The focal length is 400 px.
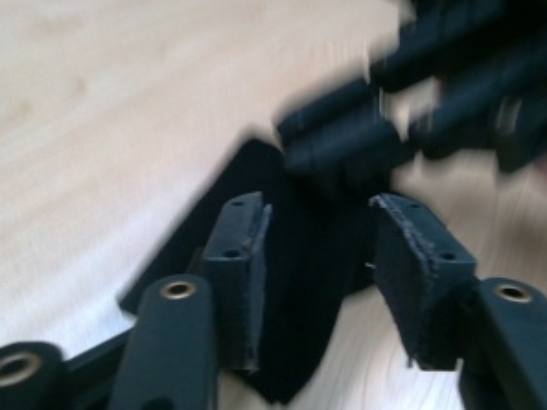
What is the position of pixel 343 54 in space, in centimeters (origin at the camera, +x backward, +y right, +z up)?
(-32.3, 5.7, 12.3)

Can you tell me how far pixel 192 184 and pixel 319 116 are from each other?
80mm

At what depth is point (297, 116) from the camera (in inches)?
6.02

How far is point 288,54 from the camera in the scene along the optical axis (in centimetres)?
30.5

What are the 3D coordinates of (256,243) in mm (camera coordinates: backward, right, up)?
(-81, -3, -8)

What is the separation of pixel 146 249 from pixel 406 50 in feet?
0.432

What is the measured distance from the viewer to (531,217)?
0.774 feet

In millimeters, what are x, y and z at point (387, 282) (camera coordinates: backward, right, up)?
(-92, 26, -18)

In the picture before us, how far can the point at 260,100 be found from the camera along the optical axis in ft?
0.849

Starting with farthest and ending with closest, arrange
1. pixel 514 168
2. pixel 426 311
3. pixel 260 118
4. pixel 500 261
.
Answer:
pixel 260 118 > pixel 500 261 > pixel 514 168 > pixel 426 311

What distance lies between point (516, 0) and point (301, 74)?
0.172 meters

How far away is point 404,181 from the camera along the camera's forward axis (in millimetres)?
235

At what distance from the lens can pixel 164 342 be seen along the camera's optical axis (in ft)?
0.189

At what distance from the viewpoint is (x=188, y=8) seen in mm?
323

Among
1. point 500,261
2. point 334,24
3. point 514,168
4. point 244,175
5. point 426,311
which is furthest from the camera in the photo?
point 334,24

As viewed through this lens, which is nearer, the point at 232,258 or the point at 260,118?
the point at 232,258

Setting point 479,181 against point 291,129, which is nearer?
point 291,129

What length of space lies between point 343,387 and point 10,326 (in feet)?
0.400

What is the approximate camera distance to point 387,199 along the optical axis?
111mm

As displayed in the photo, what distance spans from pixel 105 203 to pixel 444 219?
176 millimetres

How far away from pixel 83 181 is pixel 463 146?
0.531 ft

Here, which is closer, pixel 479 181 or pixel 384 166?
pixel 384 166

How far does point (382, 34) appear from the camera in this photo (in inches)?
14.33
